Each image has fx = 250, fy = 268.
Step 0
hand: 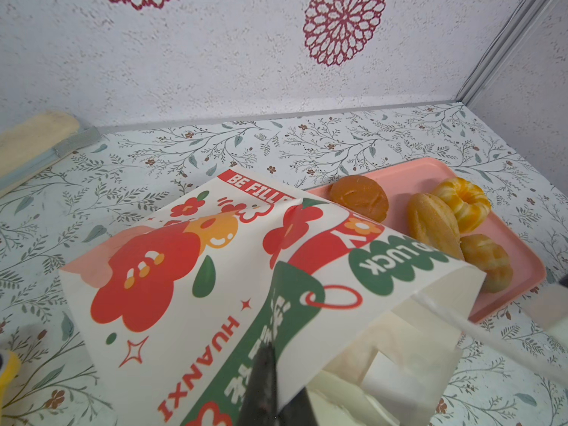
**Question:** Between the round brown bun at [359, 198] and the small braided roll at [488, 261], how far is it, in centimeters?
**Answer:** Best guess: 19.7 cm.

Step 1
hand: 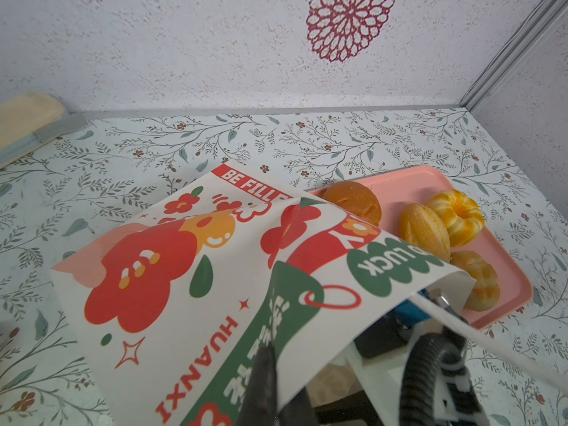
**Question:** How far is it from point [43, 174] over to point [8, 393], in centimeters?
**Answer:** 26.9 cm or so.

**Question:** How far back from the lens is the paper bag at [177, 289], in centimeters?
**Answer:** Estimated at 15.4 cm.

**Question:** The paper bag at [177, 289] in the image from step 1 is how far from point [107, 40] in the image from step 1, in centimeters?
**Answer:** About 43.8 cm apart.

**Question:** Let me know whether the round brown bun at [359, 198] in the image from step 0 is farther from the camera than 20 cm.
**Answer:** yes

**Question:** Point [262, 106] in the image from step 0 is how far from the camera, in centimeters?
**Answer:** I'd say 57.8 cm.

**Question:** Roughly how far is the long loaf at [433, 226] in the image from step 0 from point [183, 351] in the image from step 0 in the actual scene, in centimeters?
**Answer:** The distance is about 37.6 cm.

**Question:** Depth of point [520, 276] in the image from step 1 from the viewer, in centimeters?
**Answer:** Around 43.2 cm.

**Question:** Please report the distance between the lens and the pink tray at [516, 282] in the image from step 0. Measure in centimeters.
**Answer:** Its depth is about 41.1 cm.

